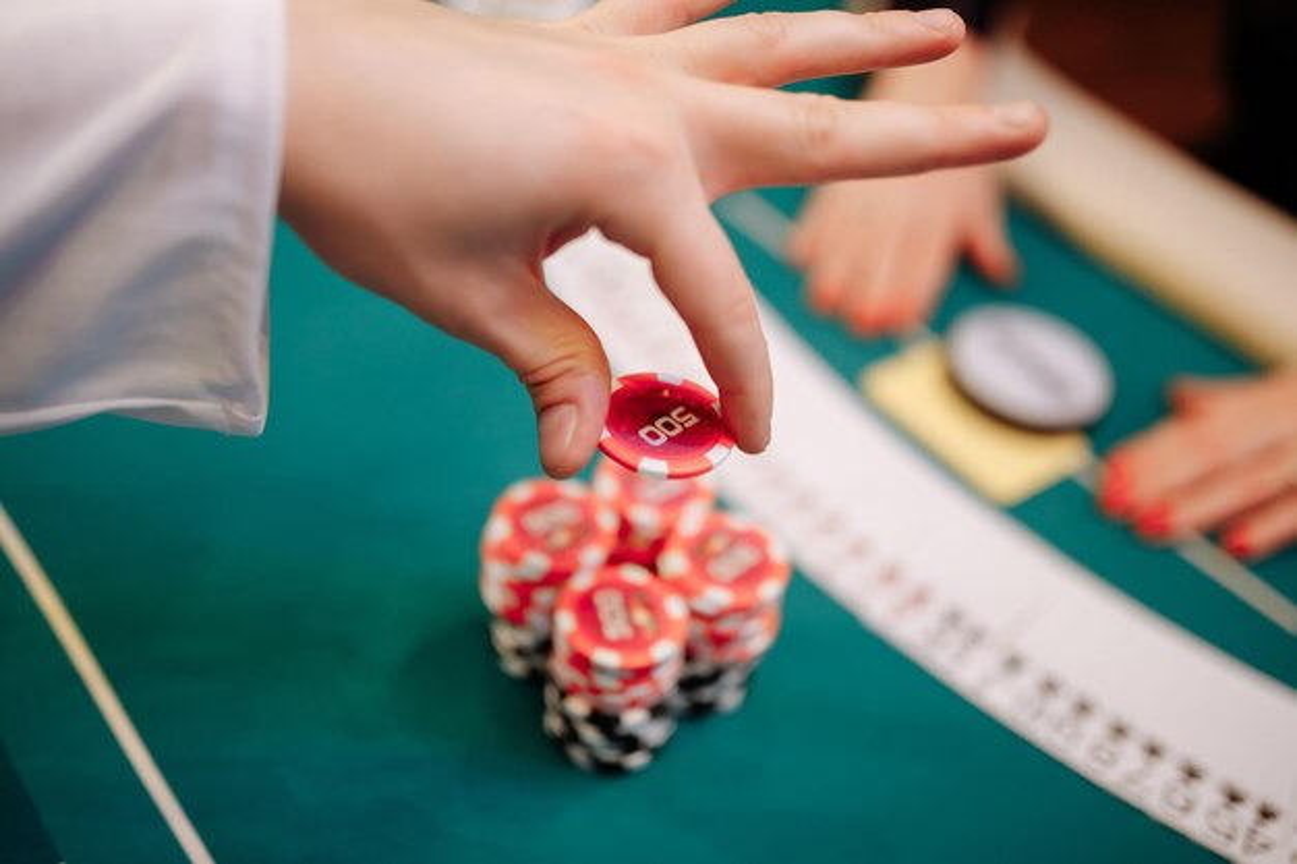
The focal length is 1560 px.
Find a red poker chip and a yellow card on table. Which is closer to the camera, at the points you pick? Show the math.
Red poker chip: at (550, 531), depth ≈ 44.5 cm
Yellow card on table: at (968, 427), depth ≈ 54.9 cm
Comparison: 44.5 < 54.9
Closer to the camera: red poker chip
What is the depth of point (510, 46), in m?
0.355
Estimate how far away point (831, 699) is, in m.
0.464
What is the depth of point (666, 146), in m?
0.354
